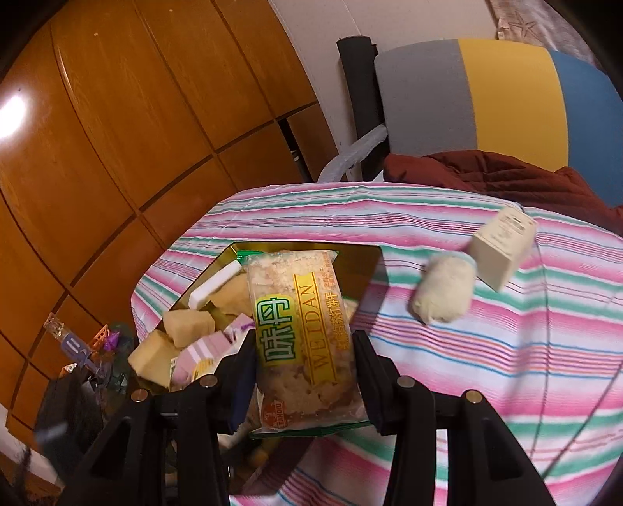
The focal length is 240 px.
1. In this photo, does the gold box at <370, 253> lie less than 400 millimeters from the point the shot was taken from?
yes
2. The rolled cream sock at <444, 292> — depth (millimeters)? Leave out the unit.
185
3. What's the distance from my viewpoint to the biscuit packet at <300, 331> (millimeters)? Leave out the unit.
102
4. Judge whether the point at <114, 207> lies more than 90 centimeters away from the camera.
no
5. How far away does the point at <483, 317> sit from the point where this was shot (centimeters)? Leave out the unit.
18.4
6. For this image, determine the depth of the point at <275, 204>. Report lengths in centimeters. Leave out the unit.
57.3
